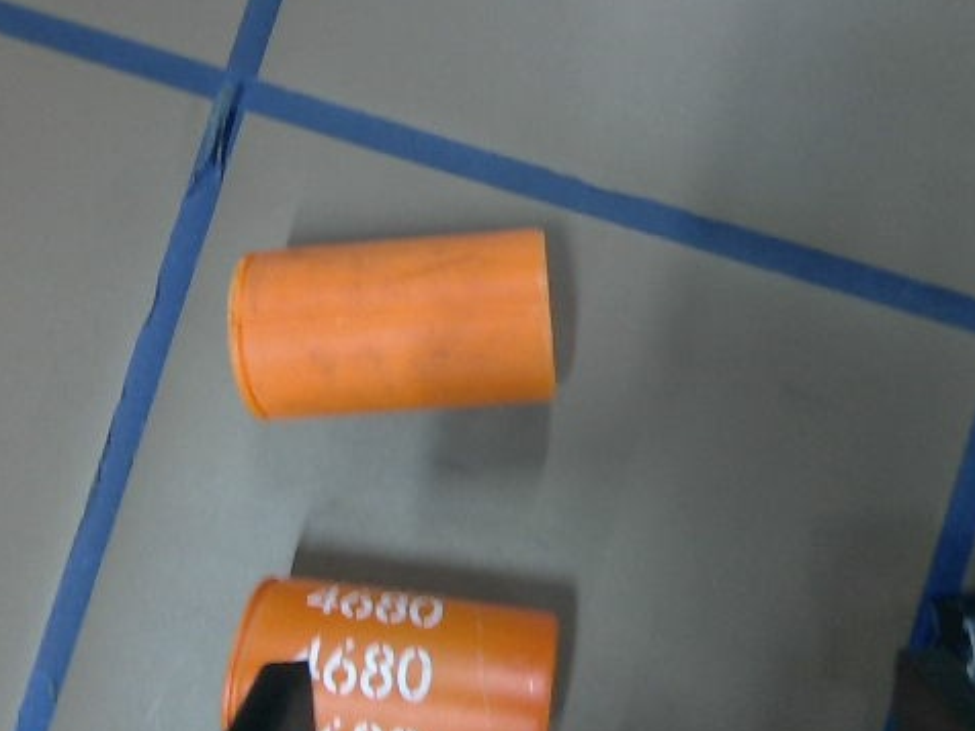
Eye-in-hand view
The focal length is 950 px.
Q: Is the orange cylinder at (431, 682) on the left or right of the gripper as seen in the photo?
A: left
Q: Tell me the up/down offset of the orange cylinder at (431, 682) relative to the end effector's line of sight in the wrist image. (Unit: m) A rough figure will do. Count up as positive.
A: -0.04
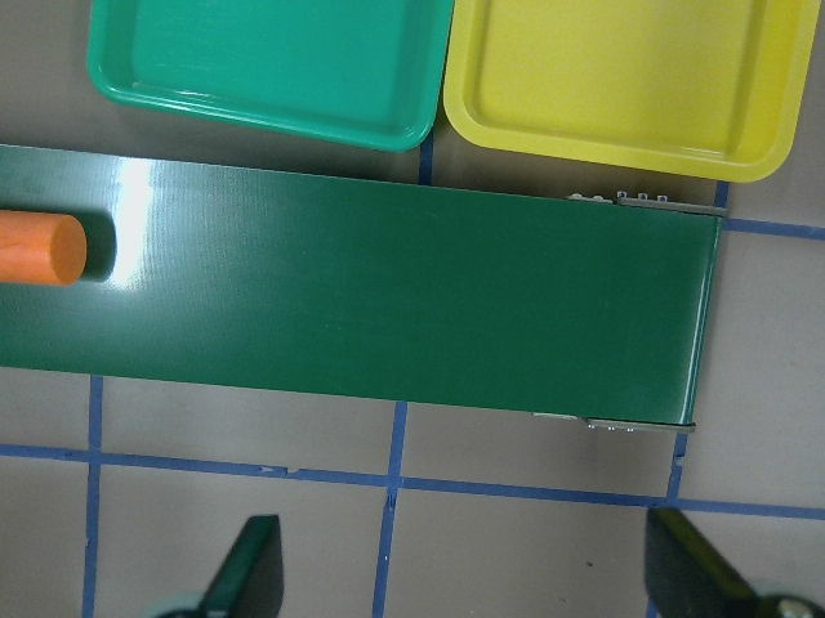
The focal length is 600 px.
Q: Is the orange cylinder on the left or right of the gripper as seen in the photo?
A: left
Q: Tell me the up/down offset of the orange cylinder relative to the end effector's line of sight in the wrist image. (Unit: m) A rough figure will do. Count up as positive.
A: +0.07
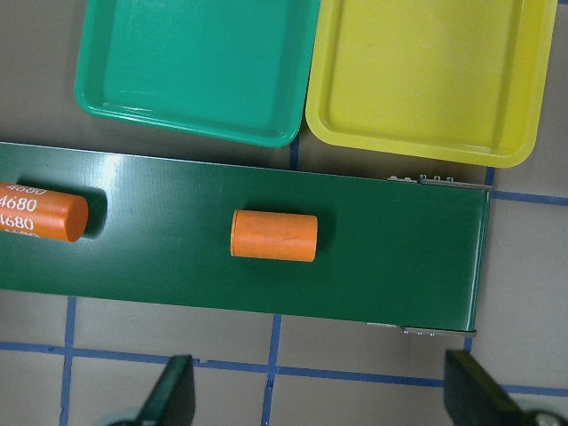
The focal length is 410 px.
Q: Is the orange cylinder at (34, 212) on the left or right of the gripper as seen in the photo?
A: left
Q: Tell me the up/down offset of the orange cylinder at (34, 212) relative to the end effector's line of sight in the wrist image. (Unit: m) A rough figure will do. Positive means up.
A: +0.03
